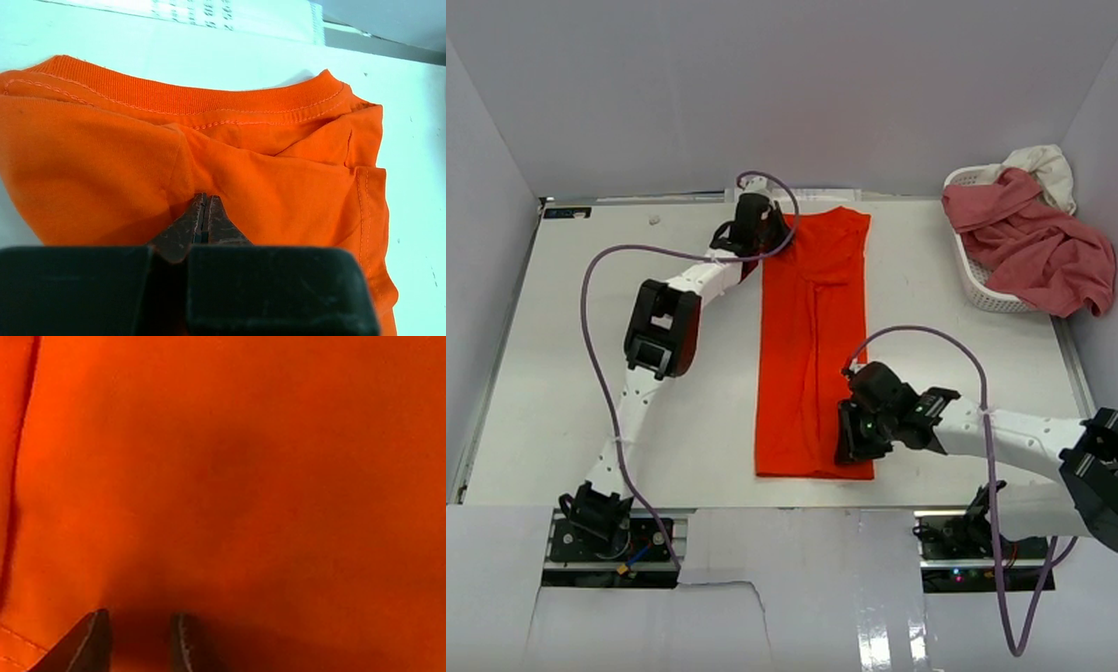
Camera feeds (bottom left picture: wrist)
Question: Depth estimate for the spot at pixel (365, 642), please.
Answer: About 12.9 cm

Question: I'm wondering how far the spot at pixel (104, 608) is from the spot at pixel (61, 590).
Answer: About 1.1 cm

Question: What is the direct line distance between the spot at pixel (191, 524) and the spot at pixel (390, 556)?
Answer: About 3.9 cm

